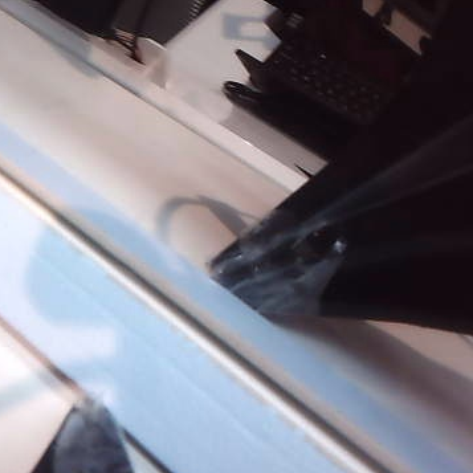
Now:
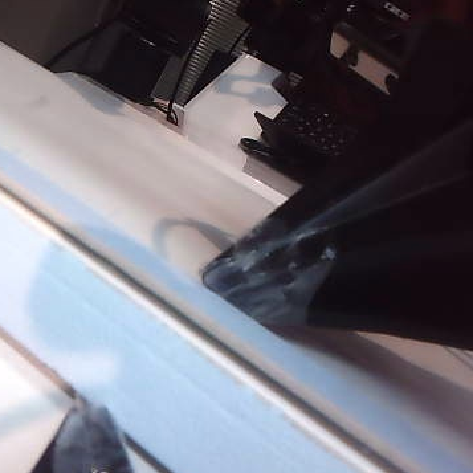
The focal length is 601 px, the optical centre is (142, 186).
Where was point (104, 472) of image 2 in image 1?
on the gripper
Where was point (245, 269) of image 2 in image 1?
moved
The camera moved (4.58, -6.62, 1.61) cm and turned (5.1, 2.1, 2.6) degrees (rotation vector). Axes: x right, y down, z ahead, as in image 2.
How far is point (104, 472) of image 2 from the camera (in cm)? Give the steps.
Same point in image 1: it moves with the camera, so can't triangulate
Estimated depth: about 8.2 cm
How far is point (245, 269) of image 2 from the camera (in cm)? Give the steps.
Same point in image 1: it moved, so can't triangulate
Estimated depth: about 9.9 cm
